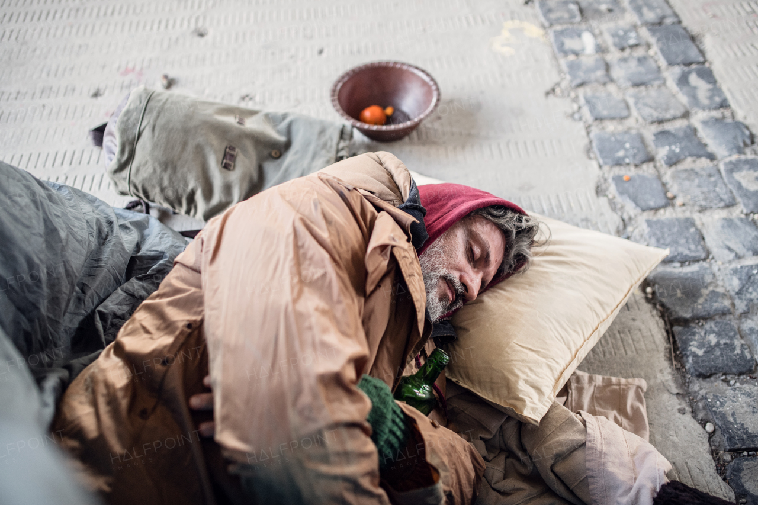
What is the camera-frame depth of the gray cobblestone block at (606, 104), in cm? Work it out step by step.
Edges: (588, 106), (626, 104)
Actual span parallel to the image plane ≈ 22.4 cm
Apparent span = √((626 - 588)² + (106 - 104)²) = 38 px
Focal length ≈ 440 px
Distance from the camera = focal length × actual span / apparent span = 440 × 22.4 / 38 = 259.4 cm
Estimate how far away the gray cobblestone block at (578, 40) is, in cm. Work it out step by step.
Edges: (553, 43), (596, 40)
Actual span parallel to the image plane ≈ 28.0 cm
Apparent span = √((596 - 553)² + (43 - 40)²) = 43 px
Distance from the camera = focal length × actual span / apparent span = 440 × 28.0 / 43 = 286.5 cm
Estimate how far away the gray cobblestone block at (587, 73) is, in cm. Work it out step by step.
Edges: (567, 73), (606, 68)
Actual span parallel to the image plane ≈ 24.5 cm
Apparent span = √((606 - 567)² + (73 - 68)²) = 39 px
Distance from the camera = focal length × actual span / apparent span = 440 × 24.5 / 39 = 276.4 cm
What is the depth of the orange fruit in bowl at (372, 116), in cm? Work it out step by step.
Edges: (359, 116), (386, 116)
Actual span parallel to the image plane ≈ 15.3 cm
Apparent span = 386 - 359 = 27 px
Distance from the camera = focal length × actual span / apparent span = 440 × 15.3 / 27 = 249.3 cm
